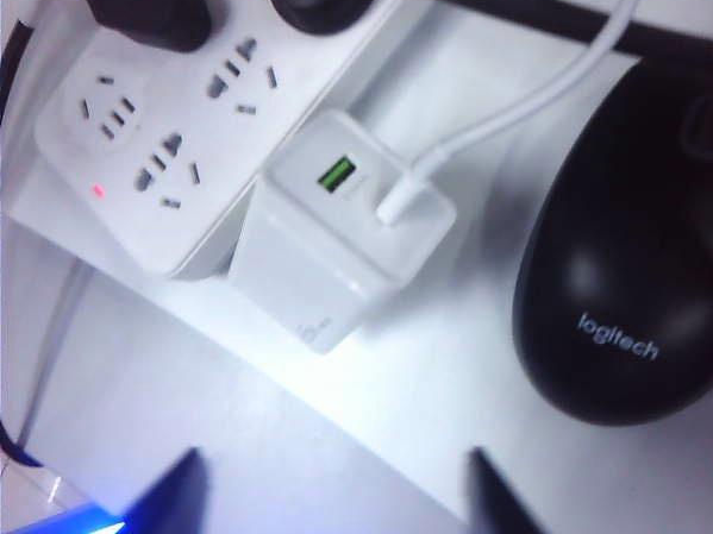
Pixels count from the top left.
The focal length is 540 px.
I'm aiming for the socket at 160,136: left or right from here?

left

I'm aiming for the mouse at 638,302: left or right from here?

right

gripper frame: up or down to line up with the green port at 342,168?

up

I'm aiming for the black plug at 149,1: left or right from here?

left

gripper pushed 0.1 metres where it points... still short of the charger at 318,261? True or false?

False.

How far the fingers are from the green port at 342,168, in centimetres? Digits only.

7.0

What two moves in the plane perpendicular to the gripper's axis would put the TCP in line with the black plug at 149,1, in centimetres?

7.1 to the left, 5.7 up

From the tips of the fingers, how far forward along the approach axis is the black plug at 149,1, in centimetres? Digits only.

12.8

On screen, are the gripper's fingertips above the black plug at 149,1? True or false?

False.

